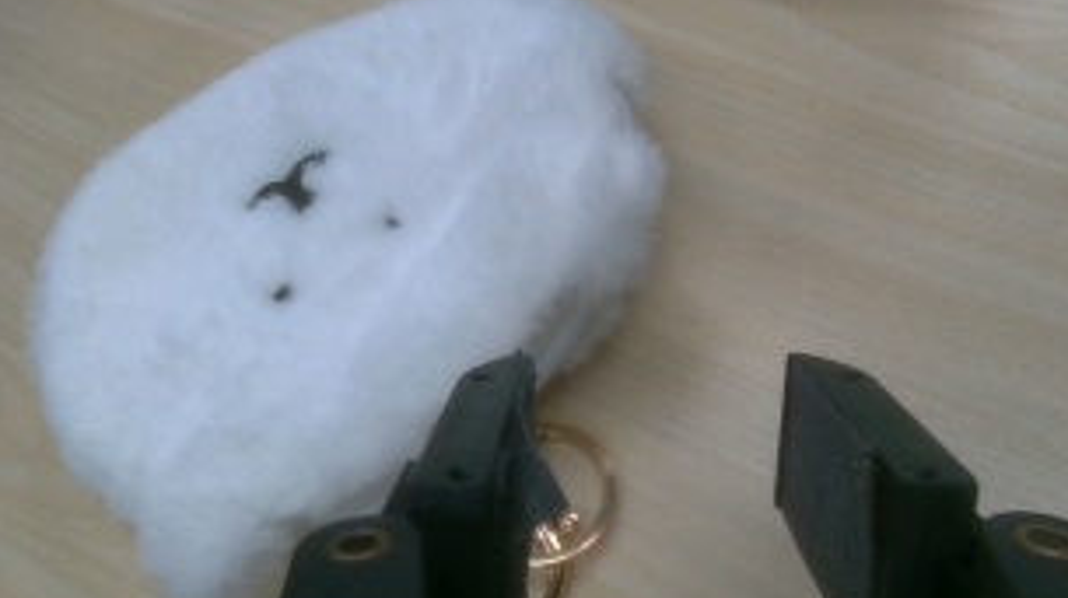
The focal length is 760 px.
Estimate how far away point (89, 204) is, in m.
0.173
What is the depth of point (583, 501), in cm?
15.1
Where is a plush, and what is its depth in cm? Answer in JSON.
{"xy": [365, 225], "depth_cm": 14.9}
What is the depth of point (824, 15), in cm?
17.8
